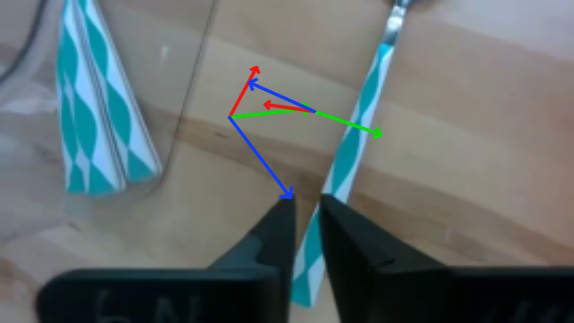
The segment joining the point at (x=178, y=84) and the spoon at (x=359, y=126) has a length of 95 mm.
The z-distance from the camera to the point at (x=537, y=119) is 128 mm.
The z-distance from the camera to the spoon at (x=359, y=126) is 132 mm.
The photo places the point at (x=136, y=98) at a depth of 154 mm.
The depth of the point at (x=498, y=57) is 132 mm.
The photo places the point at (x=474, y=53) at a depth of 133 mm.
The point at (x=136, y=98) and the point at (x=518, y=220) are 193 mm apart.
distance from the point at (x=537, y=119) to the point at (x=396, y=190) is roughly 69 mm
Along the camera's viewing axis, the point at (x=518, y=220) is 127 mm out.
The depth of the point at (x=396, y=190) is 135 mm.
